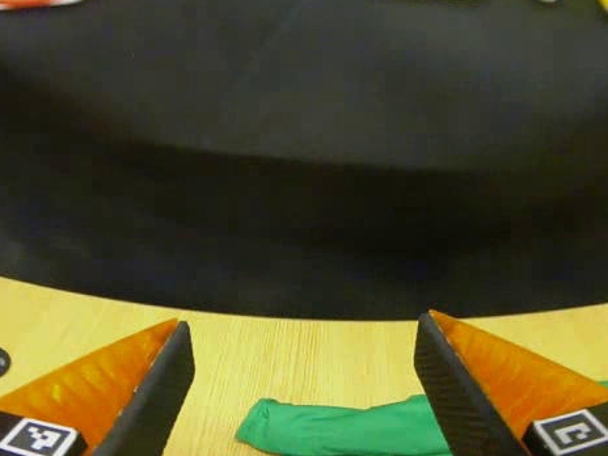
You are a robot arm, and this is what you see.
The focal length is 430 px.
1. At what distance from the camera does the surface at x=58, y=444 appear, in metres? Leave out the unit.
0.066
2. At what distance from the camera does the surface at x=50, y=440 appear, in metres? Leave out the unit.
0.066
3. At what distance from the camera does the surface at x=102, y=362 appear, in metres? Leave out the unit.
0.110
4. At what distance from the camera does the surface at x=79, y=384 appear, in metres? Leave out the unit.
0.097
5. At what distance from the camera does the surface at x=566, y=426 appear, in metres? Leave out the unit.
0.069
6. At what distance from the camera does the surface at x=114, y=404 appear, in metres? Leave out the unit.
0.092
